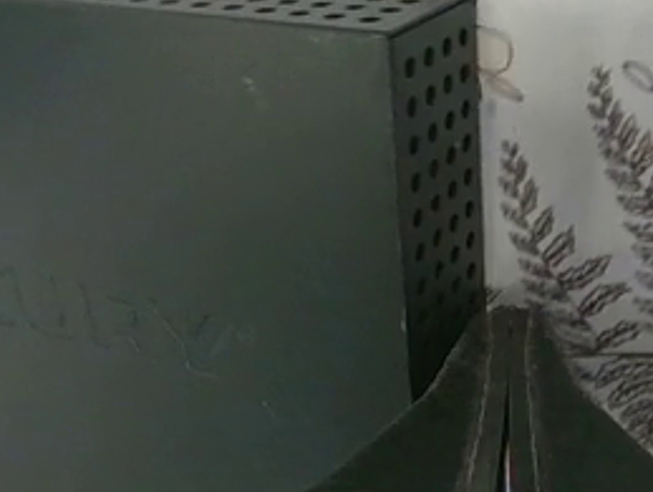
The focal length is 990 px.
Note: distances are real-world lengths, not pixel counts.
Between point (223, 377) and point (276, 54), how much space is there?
0.174ft

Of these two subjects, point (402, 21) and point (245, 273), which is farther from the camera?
point (245, 273)

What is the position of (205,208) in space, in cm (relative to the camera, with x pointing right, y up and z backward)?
(-1.6, 0.5, -13.9)

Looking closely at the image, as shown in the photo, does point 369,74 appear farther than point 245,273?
No

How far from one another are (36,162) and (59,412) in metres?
0.046

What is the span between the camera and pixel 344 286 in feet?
0.433

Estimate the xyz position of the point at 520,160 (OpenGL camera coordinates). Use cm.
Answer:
(2.7, 1.2, -13.8)

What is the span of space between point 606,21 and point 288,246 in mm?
51

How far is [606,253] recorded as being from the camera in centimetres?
13.7

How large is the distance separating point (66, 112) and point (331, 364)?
0.050 m

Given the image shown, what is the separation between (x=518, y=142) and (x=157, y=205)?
5.1 cm

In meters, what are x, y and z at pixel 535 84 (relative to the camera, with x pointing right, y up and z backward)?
(0.028, 0.022, -0.132)

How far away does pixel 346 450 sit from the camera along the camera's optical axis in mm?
146

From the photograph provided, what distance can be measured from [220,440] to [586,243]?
0.209 feet

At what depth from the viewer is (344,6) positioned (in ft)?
0.412

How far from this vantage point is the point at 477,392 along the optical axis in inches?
4.27

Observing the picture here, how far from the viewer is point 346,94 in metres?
0.118

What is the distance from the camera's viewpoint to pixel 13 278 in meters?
0.166

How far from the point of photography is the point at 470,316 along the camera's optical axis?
14.5 cm

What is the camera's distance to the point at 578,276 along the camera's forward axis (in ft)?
0.462
